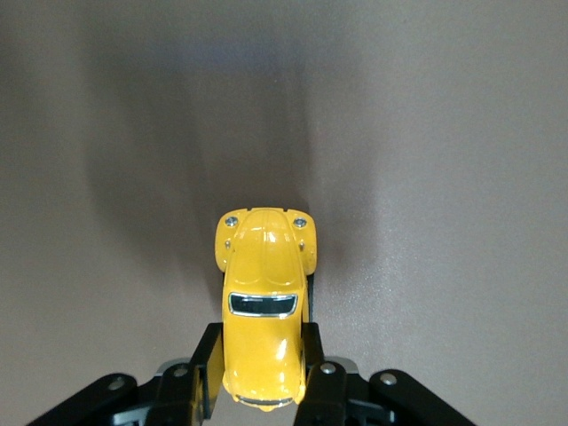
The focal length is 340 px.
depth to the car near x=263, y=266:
5.6 in
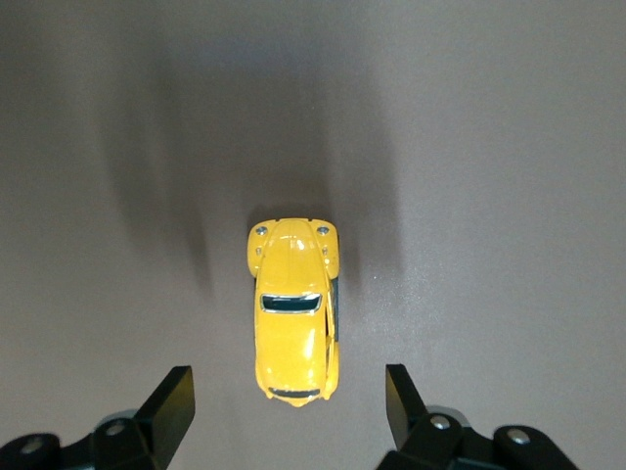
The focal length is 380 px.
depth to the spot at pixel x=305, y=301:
6.4 in
